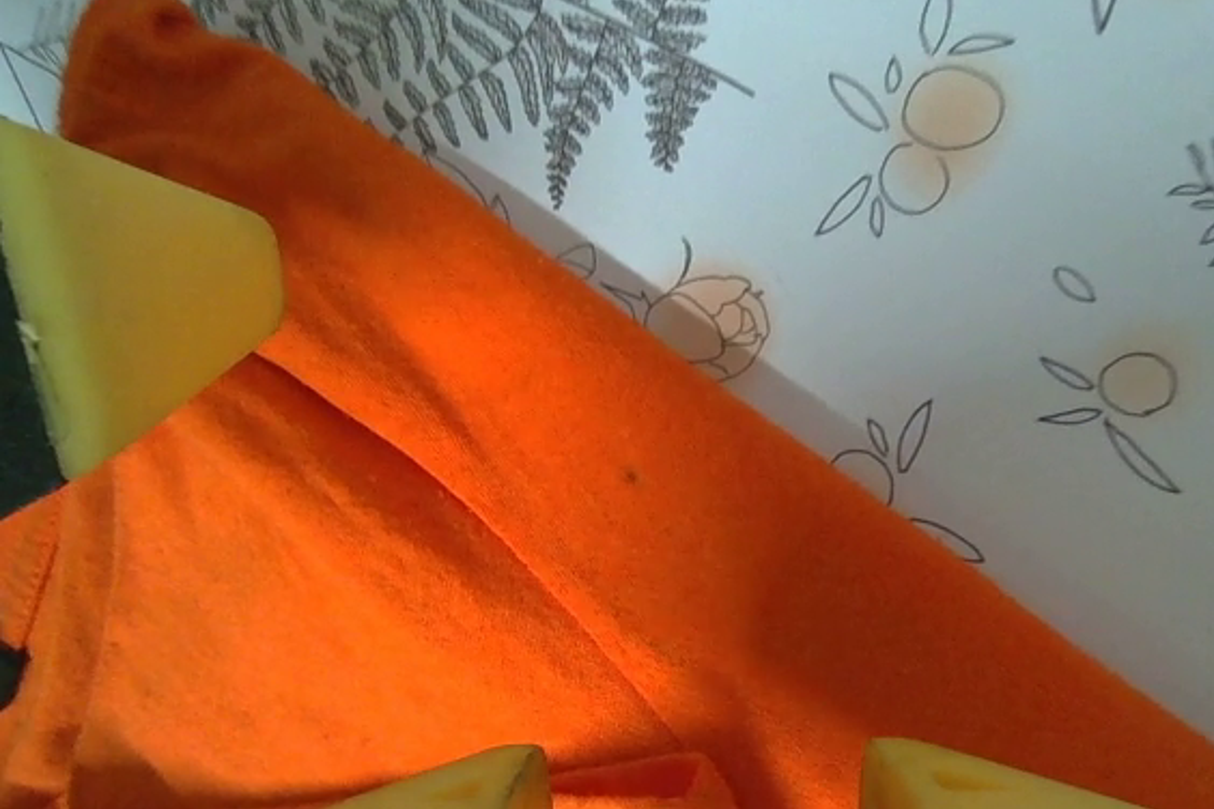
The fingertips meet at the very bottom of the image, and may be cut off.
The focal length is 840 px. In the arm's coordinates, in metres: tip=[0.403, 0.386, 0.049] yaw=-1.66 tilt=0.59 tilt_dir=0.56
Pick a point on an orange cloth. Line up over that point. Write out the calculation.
Orange cloth: pixel (461, 523)
Going straight down, the gripper lands at: (759, 729)
Offset right in the image ≈ -0.048 m
Offset up in the image ≈ 0.027 m
Image right, in the arm's axes = (cos(yaw), sin(yaw)) = (cos(-1.66), sin(-1.66)) = (-0.089, -0.996)
Image up, in the arm's axes = (-sin(yaw), cos(yaw)) = (0.996, -0.089)
Move = offset right · image right + offset up · image up = -0.048 · (-0.089, -0.996) + 0.027 · (0.996, -0.089) = (0.031, 0.045) m
New position = tip + move = (0.403, 0.386) + (0.031, 0.045) = (0.434, 0.431) m
Length of the move = √(0.031² + 0.045²) = 0.055 m
Lined up before the move (within 0.02 m)? 0.055 ≥ 0.02, so no
